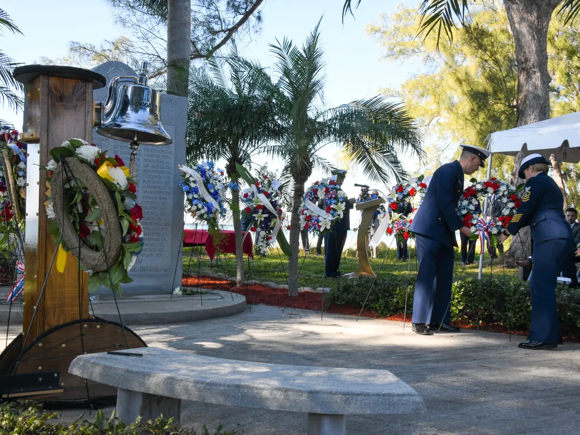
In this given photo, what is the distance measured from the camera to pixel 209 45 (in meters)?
18.7

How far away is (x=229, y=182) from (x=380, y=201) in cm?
326

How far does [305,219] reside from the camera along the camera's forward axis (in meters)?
9.28

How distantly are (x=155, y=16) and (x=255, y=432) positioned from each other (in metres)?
18.4

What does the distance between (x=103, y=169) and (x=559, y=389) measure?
12.3ft

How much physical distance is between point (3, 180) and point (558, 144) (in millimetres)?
7384

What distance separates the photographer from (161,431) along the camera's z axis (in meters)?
2.69

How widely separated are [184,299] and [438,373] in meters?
4.84

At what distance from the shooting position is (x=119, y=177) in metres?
3.39

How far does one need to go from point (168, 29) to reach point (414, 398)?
12.8 m

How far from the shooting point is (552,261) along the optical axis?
6083 millimetres

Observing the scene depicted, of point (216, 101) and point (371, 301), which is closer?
point (371, 301)

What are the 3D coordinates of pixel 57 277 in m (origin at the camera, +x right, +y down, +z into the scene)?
(-1.53, 0.39, 3.87)

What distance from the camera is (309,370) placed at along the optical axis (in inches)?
121

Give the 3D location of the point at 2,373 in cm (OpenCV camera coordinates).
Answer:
(-192, 104, 394)

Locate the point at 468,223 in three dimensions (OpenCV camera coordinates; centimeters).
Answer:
(208, 7, 686)

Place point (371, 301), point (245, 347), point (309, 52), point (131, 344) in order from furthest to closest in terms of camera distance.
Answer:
1. point (309, 52)
2. point (371, 301)
3. point (245, 347)
4. point (131, 344)

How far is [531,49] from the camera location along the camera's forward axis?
48.0 ft

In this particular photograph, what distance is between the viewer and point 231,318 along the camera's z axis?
7.86m

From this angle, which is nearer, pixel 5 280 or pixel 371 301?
pixel 371 301

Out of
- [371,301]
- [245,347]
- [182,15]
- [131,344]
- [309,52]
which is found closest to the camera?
[131,344]

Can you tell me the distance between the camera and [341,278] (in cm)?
993

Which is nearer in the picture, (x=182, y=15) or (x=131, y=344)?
(x=131, y=344)
